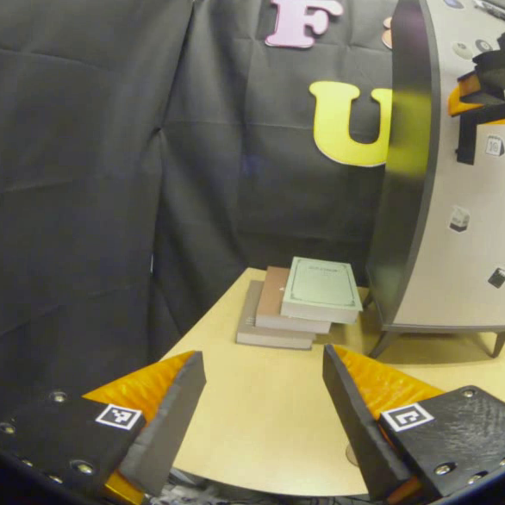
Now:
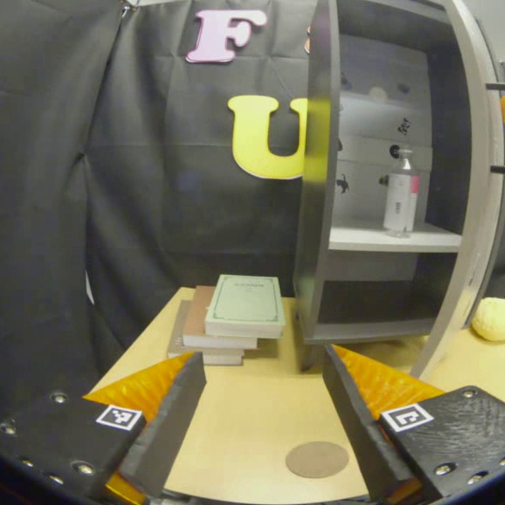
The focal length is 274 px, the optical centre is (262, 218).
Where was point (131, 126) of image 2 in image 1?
[210, 104]
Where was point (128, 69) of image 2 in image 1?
[206, 48]
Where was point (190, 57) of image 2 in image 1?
[269, 41]
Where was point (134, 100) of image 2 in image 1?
[214, 79]
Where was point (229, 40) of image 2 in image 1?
[307, 27]
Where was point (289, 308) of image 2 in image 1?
[362, 295]
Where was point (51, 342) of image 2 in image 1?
[105, 315]
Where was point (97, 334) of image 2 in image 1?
[154, 311]
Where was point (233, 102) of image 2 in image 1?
[314, 87]
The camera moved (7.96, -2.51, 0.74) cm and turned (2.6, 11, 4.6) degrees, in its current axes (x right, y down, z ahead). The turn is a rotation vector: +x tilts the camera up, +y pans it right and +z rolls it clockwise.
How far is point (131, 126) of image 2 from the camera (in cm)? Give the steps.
In image 1: (210, 104)
Lens distortion: too large to triangulate
Depth by eye: about 85.6 cm
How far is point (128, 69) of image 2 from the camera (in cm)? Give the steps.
In image 1: (206, 48)
Lens distortion: too large to triangulate
Depth by eye: about 82.0 cm
